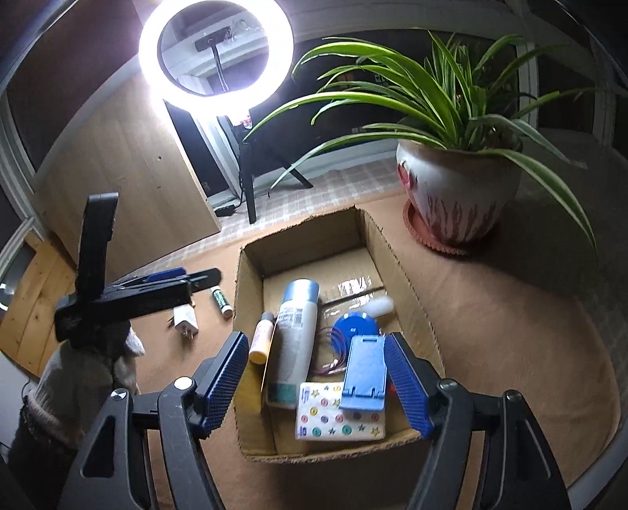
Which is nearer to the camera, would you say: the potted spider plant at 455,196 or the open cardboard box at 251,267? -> potted spider plant
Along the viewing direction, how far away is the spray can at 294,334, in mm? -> 241
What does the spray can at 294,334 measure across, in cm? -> 4.3
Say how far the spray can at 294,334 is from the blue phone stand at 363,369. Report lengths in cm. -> 8.0
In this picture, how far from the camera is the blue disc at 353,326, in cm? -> 24.3
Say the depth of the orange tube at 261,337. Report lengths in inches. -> 9.6
